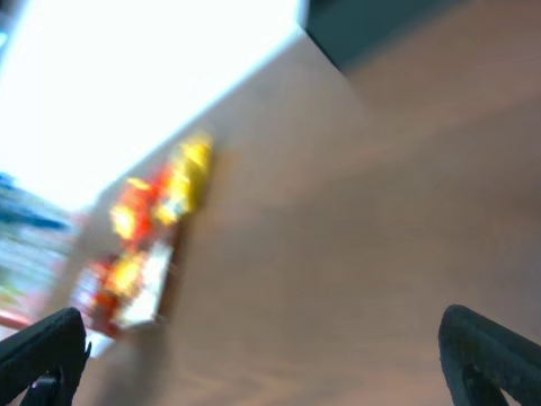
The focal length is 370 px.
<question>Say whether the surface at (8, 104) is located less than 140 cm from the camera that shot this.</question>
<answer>yes</answer>
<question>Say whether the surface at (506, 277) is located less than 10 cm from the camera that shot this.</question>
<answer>no</answer>
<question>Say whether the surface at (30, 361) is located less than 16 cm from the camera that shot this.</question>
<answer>yes</answer>
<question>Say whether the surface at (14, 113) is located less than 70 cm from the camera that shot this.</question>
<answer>no</answer>
